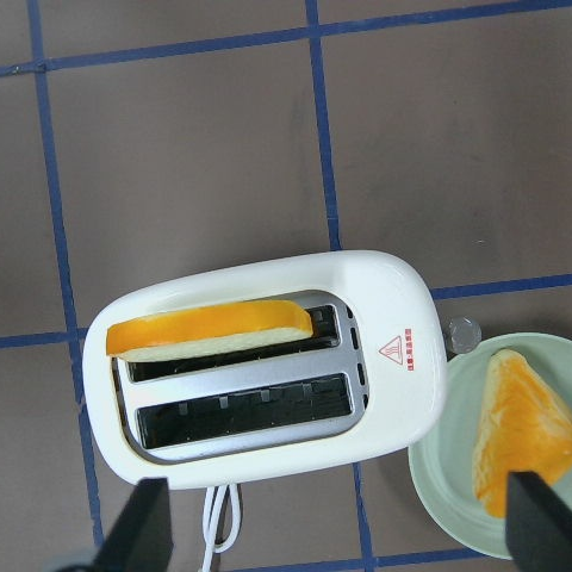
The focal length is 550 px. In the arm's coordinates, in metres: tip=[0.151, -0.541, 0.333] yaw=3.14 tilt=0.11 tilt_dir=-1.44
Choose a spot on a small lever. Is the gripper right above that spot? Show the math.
Small lever: at (460, 335)
Where the gripper would land: (320, 381)
Error right in the picture ~ 0.088 m
Error up in the picture ~ 0.026 m
Picture right, in the arm's axes = (cos(yaw), sin(yaw)) = (cos(3.14), sin(3.14)) = (-1.000, 0.002)
Picture up, in the arm's axes = (-sin(yaw), cos(yaw)) = (-0.002, -1.000)
Move = error right * picture right + error up * picture up = 0.088 * (-1.000, 0.002) + 0.026 * (-0.002, -1.000) = (-0.088, -0.026) m
Goal = tip + move = (0.151, -0.541) + (-0.088, -0.026) = (0.063, -0.567) m
Distance to move = sqrt((-0.088)**2 + (-0.026)**2) = 0.092 m
Lined up (within 0.02 m)? 0.092 >= 0.02, so no
